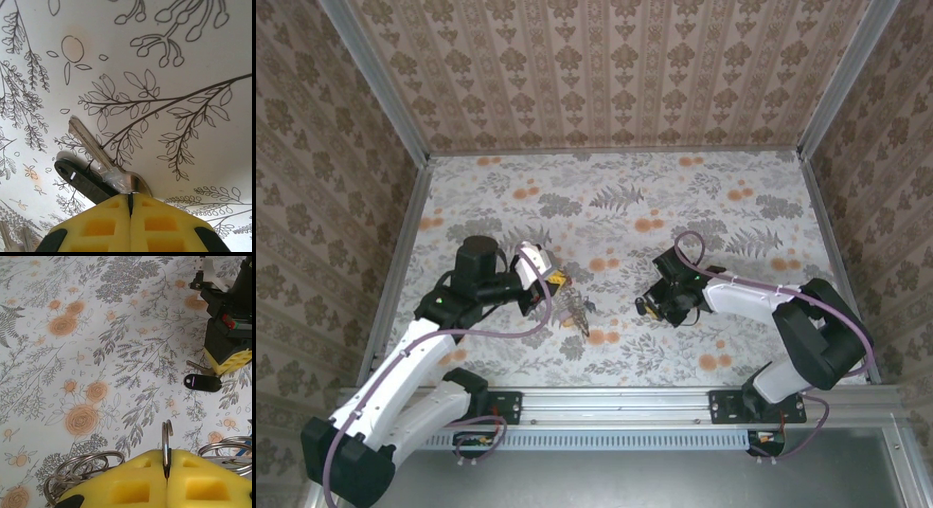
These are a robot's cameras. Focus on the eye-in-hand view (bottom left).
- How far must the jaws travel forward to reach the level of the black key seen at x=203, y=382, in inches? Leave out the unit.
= 9.1
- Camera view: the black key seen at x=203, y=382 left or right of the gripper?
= right
